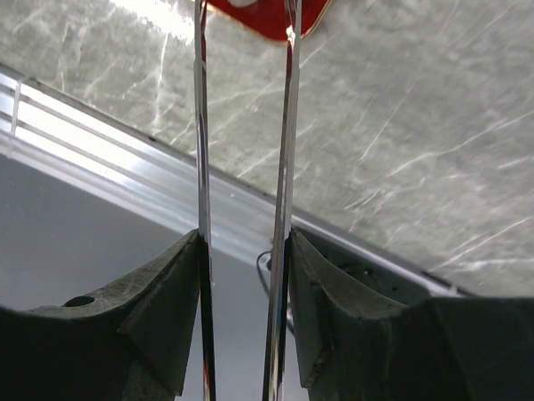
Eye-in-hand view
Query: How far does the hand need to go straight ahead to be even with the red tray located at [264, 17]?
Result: 19.7 cm.
